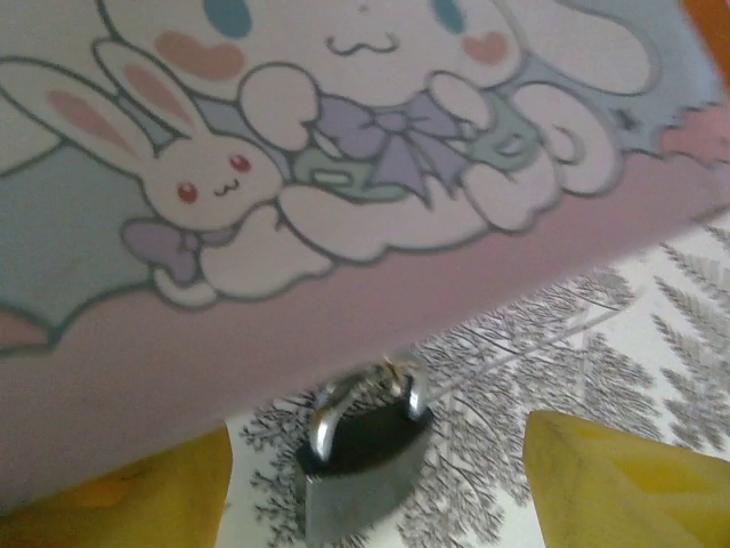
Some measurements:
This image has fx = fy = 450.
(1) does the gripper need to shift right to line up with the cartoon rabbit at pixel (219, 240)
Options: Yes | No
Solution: No
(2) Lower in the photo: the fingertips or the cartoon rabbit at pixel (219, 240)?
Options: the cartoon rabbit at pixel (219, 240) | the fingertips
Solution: the fingertips
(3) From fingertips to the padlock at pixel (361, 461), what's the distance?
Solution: 6 mm
